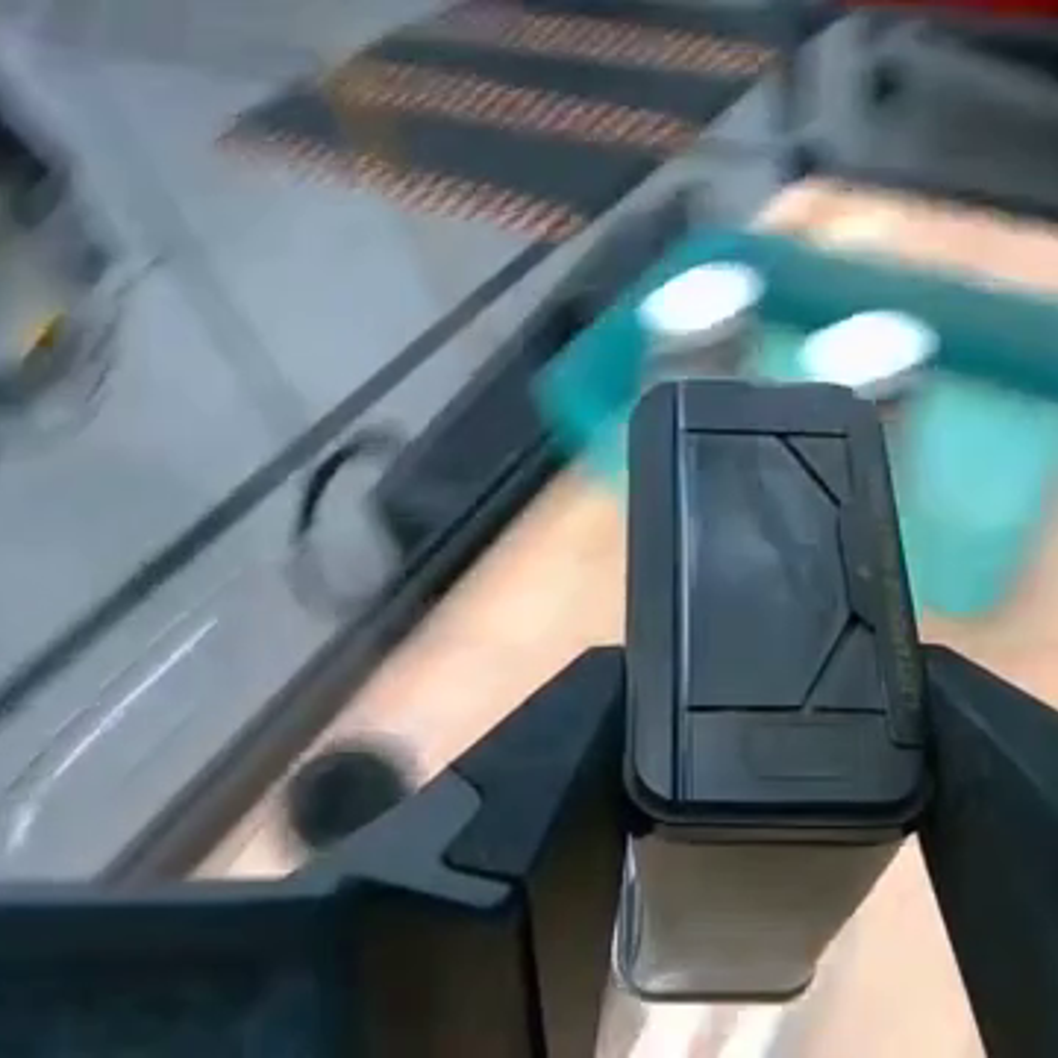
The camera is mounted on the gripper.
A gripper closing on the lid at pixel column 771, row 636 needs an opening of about 30mm.
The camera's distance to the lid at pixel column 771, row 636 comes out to 97mm.
